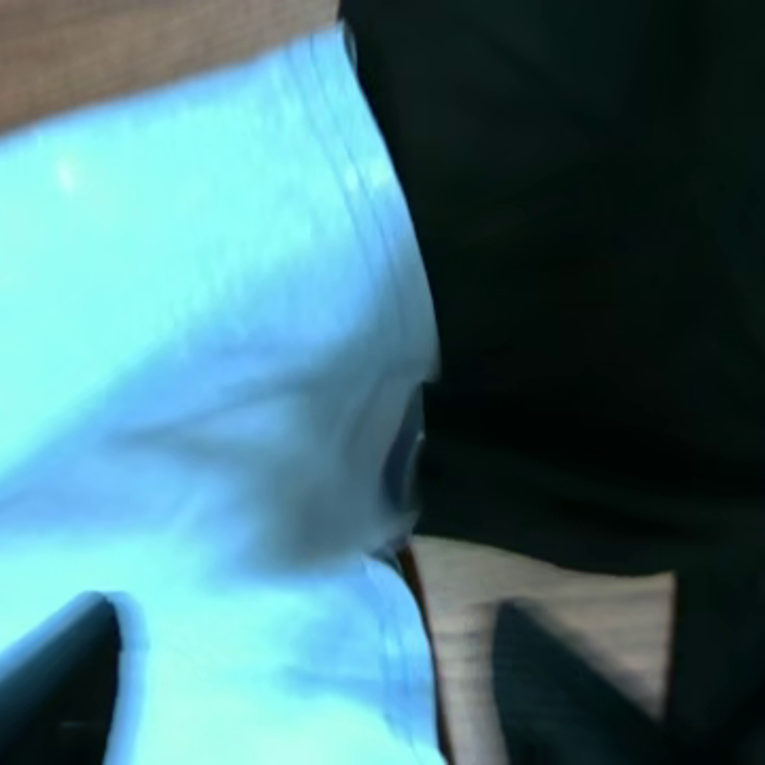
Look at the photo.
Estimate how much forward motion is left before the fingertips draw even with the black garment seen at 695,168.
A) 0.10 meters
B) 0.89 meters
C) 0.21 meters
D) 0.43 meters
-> A
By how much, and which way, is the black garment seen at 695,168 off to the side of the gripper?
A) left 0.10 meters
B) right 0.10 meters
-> B
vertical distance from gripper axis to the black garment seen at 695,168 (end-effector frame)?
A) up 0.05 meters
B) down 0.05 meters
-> A
